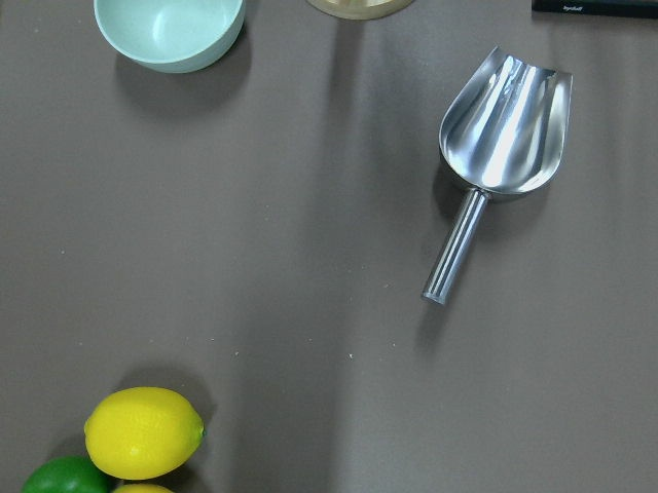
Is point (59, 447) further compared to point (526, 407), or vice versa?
point (59, 447)

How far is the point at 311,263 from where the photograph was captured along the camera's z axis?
418 millimetres

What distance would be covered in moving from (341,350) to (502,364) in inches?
5.20

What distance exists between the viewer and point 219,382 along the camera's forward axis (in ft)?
1.336

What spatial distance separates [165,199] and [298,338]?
0.178 m

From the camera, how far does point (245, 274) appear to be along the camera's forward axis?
0.421 metres

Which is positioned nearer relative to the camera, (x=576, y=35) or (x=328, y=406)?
(x=328, y=406)

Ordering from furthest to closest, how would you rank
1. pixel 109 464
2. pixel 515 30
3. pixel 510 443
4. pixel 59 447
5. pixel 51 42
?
pixel 51 42, pixel 515 30, pixel 59 447, pixel 510 443, pixel 109 464

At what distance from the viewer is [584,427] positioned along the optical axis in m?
0.376

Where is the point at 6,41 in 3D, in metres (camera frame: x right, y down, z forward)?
(-0.331, -0.209, 0.484)

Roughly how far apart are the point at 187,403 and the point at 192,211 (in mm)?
167

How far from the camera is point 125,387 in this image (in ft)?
1.356

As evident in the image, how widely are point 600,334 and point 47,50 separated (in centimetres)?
58.0

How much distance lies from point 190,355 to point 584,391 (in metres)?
0.328

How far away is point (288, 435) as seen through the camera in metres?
0.395

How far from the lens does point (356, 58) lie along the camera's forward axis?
0.446 meters

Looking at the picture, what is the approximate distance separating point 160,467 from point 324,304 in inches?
6.92

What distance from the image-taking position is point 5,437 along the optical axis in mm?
415

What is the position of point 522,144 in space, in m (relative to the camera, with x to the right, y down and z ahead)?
(0.160, -0.084, 0.396)

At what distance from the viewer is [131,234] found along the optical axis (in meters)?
0.436

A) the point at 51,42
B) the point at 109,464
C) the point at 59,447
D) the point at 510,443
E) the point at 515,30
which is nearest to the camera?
the point at 109,464

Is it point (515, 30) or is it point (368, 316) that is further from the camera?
point (515, 30)

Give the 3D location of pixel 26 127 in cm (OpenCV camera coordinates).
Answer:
(-29.8, -11.5, 46.5)
